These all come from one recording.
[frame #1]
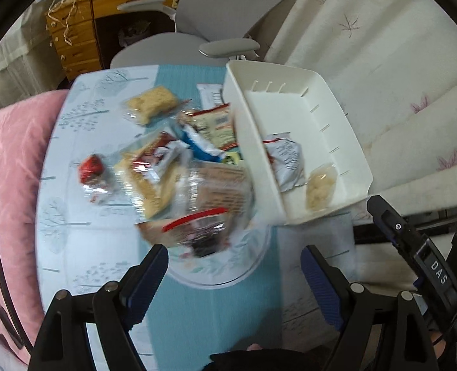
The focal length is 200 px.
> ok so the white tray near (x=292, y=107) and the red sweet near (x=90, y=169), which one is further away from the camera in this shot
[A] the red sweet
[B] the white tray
B
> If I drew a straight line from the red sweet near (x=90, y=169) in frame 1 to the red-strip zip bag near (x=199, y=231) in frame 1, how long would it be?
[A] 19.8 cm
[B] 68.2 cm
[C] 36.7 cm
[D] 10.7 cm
A
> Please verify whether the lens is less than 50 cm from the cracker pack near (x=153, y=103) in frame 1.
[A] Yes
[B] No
A
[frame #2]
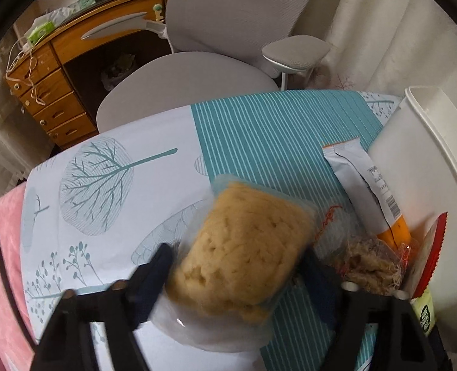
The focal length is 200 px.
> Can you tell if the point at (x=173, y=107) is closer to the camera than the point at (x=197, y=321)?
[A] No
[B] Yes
A
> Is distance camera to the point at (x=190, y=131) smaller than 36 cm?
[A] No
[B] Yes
B
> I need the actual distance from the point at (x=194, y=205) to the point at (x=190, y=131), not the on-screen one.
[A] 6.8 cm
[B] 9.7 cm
A
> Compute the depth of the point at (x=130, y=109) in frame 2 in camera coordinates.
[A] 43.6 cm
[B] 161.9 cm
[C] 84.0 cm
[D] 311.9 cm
A
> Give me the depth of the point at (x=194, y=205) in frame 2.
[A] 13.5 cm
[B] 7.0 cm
A
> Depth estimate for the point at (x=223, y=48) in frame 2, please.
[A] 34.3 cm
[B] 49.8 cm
B
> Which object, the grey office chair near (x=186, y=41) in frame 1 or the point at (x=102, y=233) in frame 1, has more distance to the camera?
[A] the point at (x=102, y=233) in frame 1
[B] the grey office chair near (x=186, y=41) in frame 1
B
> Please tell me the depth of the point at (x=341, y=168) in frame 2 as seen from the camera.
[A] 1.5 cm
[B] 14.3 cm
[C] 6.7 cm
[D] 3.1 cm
B
